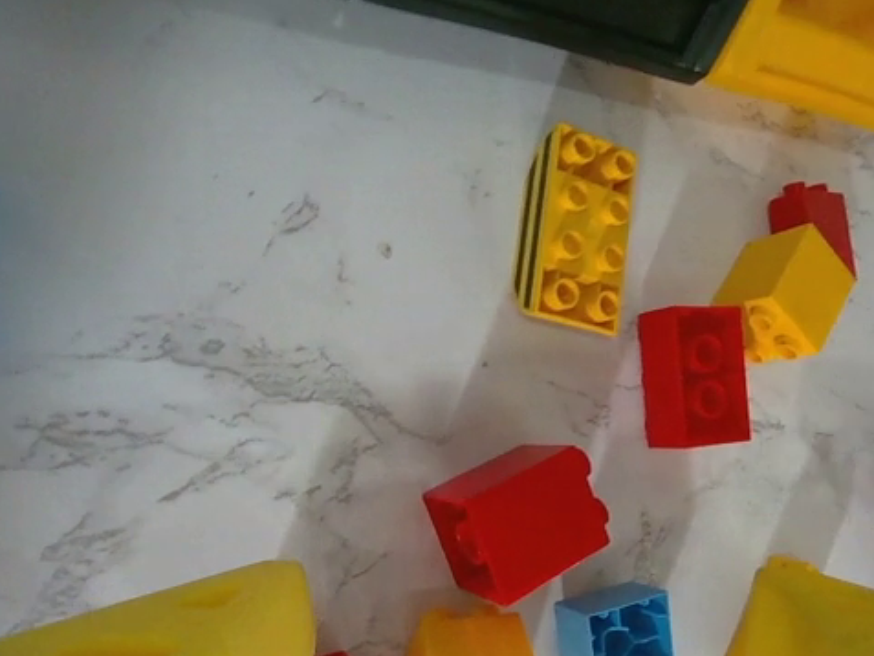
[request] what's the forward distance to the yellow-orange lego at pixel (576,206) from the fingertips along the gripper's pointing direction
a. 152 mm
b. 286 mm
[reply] a. 152 mm
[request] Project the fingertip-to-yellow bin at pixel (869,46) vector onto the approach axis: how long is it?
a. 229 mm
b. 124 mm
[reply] a. 229 mm
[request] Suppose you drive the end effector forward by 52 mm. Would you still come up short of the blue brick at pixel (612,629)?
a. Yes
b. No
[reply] a. Yes
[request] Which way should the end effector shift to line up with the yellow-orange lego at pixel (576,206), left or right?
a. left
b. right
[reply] b. right
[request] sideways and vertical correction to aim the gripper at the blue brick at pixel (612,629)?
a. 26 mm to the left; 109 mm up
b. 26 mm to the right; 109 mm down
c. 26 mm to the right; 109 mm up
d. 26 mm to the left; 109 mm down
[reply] b. 26 mm to the right; 109 mm down
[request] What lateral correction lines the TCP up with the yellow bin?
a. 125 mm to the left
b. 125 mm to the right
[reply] b. 125 mm to the right
